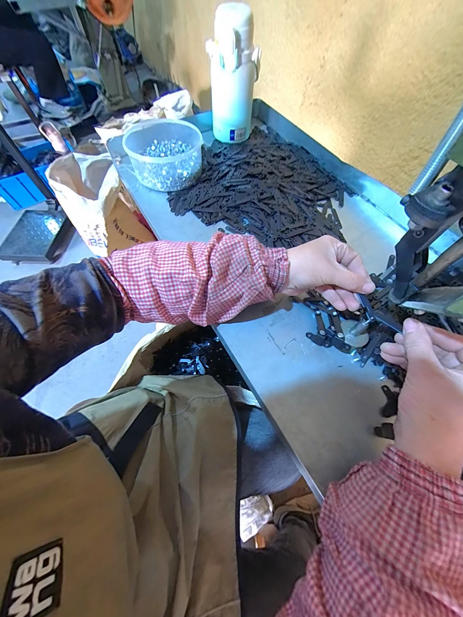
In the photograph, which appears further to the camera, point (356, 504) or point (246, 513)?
point (246, 513)

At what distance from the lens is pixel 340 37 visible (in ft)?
3.29

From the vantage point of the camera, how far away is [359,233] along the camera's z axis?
414 millimetres

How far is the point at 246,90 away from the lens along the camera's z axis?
1.569ft

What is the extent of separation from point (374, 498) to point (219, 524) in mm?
351

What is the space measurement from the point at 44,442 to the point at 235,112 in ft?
2.14

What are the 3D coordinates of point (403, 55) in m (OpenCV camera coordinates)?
(0.658, -0.969, 0.863)

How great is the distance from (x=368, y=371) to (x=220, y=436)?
0.27 meters

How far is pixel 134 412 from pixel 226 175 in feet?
1.67

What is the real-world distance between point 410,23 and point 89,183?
1417 millimetres

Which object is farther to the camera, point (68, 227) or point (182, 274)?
point (68, 227)

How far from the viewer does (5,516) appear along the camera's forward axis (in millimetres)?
155

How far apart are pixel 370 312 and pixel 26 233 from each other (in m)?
1.85

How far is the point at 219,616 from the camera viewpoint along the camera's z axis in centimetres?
35.4

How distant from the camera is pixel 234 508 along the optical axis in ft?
1.32

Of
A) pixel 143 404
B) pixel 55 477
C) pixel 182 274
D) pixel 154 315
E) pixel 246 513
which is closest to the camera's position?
pixel 55 477

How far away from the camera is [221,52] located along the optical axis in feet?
1.40

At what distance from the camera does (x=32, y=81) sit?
1.68 m

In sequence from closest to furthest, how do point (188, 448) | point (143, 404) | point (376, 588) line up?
1. point (376, 588)
2. point (188, 448)
3. point (143, 404)

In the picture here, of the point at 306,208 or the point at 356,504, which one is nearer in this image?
the point at 356,504

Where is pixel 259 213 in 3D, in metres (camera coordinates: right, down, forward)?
(0.052, -0.176, 0.420)

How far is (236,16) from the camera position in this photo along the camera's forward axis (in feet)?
1.27

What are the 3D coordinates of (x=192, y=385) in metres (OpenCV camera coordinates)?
(-0.084, 0.166, 0.485)
